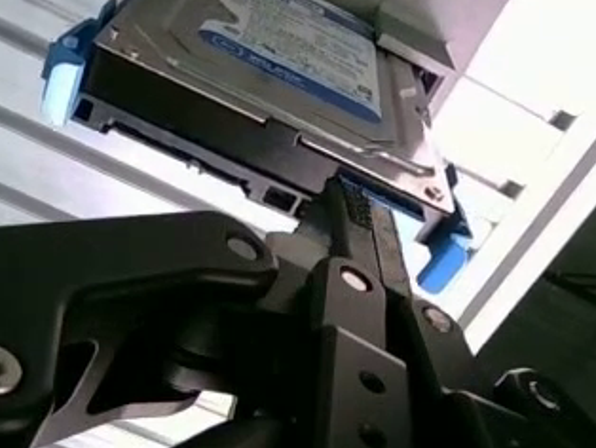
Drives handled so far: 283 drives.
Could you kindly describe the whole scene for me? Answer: A black robotic gripper reaches up toward a hard drive that has blue plastic pieces at its sides. Behind them is a pale, ridged surface with a white frame, and the lower right corner of the view is dark.
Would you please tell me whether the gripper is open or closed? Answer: The gripper's fingers appear to be closed or nearly closed, as their tips are close together.
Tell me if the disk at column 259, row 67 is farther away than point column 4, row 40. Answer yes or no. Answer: No.
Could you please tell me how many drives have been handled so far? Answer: So far, 283 drives have been handled.
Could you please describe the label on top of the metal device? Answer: The label is mostly white with a blue band along its edge and some small printed text.
